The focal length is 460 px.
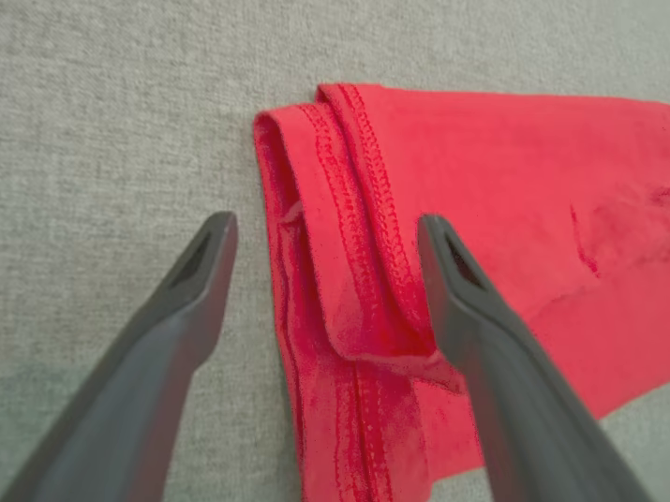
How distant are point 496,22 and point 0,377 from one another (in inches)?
9.59

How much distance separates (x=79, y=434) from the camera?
60 mm

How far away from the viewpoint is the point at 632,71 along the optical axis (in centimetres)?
29.3

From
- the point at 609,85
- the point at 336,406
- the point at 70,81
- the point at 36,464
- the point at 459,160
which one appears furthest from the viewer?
the point at 609,85

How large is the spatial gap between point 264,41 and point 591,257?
176mm

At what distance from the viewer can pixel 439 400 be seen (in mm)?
163

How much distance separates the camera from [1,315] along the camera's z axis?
0.10 m

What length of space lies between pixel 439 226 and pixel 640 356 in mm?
191

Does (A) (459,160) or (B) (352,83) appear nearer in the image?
(B) (352,83)

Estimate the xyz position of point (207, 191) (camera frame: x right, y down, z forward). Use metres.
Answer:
(-0.037, -0.017, 0.130)

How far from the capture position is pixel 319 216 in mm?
131

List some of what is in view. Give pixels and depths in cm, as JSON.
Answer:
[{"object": "garment", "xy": [520, 189], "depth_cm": 20.0}]

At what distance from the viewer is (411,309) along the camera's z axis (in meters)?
0.13

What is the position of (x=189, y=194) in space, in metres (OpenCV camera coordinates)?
(-0.041, -0.016, 0.128)

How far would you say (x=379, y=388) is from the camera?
0.466ft

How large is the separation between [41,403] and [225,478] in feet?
0.17

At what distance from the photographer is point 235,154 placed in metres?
0.14

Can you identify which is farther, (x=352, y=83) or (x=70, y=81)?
(x=352, y=83)
